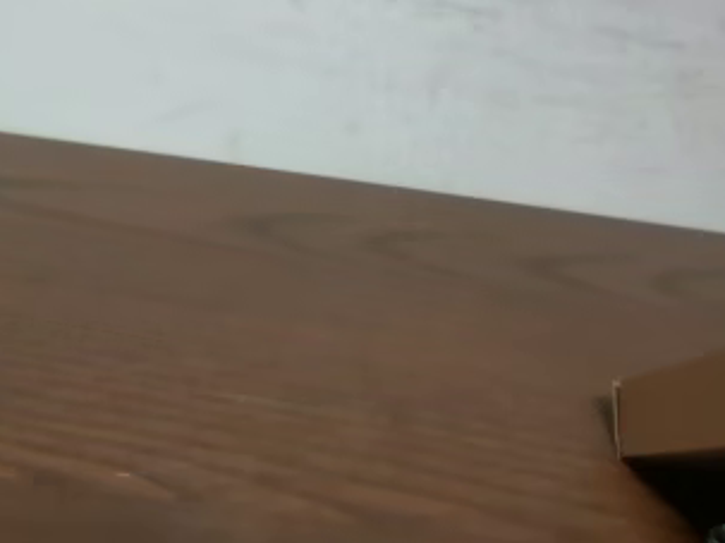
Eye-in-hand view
From the spot at pixel (x=618, y=529), how far is the spot at pixel (x=685, y=123)? Report lengths in m. Leave out the unit.
0.374
Measure the spot at pixel (x=508, y=228) to the spot at pixel (x=709, y=123), straight line. Report lengths in m. Leave out the unit.
0.175
Looking at this photo, what's the depth of the spot at pixel (x=685, y=123)? Report lengths in m. Leave out the unit.
0.606
Is it the spot at pixel (x=180, y=297) or the spot at pixel (x=61, y=3) that's closer to the camera?
spot at pixel (x=180, y=297)
Tell me if the spot at pixel (x=652, y=532) is beyond 0.6m from the camera. (yes/no)
No.
Which is closer: the spot at pixel (x=618, y=529), the spot at pixel (x=709, y=123)?
spot at pixel (x=618, y=529)
please estimate depth for the spot at pixel (x=508, y=228)
Report lengths in m. Leave out the unit.
0.595
